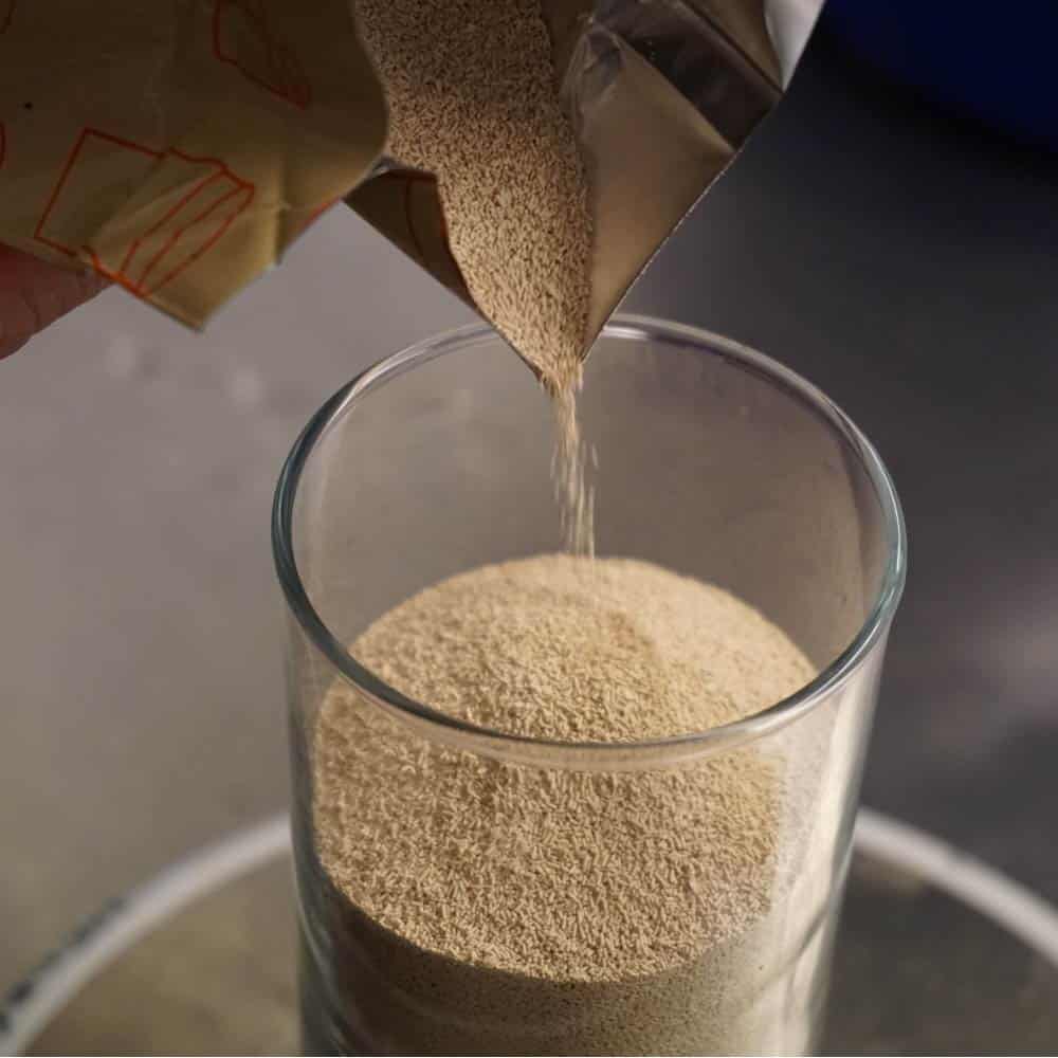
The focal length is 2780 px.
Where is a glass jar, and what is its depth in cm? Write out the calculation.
Pixel: (655, 503)
Opposite edges: (602, 1047), (607, 328)
Size in the image = √((607 − 602)² + (1047 − 328)²) = 719 px
Physical size ≈ 8.1 cm
Depth = focal length × physical size ÷ size in the image = 2780 × 8.1 ÷ 719 = 31.3 cm
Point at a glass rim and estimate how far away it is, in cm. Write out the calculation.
Pixel: (558, 747)
Opposite edges: (272, 546), (901, 578)
Size in the image = √((901 − 272)² + (578 − 546)²) = 630 px
Physical size ≈ 6.6 cm
Depth = focal length × physical size ÷ size in the image = 2780 × 6.6 ÷ 630 = 29.1 cm
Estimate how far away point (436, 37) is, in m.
0.304
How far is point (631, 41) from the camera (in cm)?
30.4
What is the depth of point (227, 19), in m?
0.276
